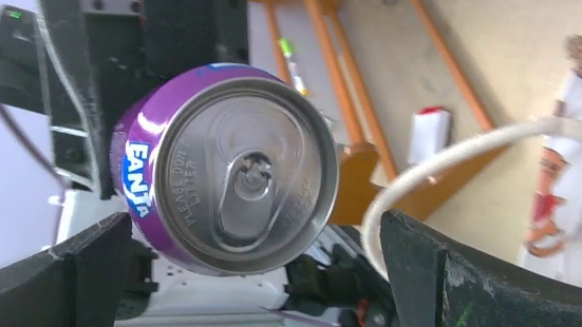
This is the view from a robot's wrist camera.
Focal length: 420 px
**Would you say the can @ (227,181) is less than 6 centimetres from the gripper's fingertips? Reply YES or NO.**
YES

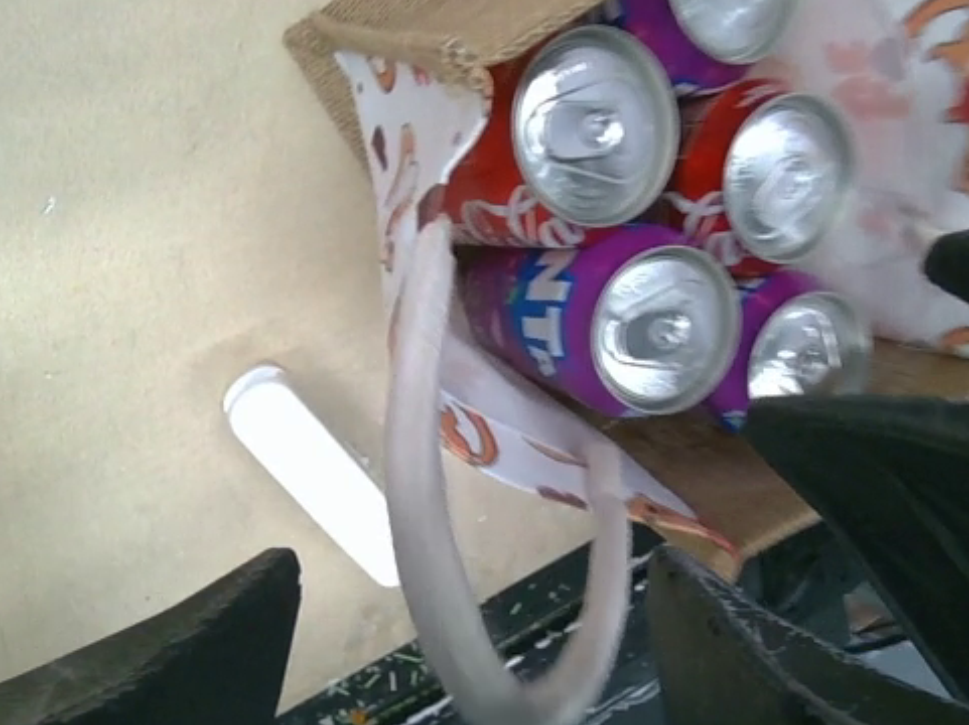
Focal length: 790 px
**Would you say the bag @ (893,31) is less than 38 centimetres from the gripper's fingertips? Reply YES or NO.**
YES

